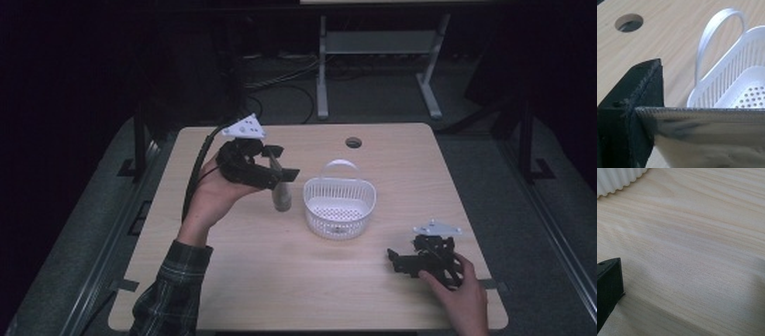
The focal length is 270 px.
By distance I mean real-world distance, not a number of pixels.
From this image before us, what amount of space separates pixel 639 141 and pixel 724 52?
35.3 centimetres

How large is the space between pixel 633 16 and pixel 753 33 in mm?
264

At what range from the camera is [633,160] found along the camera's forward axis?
2.91 inches

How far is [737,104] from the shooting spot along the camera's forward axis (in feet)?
1.165

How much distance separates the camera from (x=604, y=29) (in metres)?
0.468

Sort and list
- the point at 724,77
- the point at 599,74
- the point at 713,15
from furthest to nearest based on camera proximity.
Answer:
the point at 713,15 → the point at 599,74 → the point at 724,77

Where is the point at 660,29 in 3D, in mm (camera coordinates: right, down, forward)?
(-34, -93, 456)

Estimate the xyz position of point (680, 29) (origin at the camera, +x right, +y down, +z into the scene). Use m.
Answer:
(0.000, -0.093, 0.452)

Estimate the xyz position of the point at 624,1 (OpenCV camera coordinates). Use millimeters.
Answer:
(-106, -156, 509)

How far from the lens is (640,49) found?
1.424 ft

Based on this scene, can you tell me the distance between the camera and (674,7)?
487 mm

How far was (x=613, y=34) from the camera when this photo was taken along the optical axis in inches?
18.09

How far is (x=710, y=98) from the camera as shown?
0.304 meters

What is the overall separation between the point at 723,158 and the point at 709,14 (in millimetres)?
421

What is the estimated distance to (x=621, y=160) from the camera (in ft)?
0.243

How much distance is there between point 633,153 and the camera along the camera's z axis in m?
0.073

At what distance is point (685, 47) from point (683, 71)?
47 millimetres

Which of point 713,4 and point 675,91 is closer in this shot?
point 675,91

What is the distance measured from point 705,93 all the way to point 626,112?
0.218m

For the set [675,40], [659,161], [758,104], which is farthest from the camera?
[675,40]

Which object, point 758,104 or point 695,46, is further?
point 695,46

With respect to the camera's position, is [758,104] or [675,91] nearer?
[758,104]
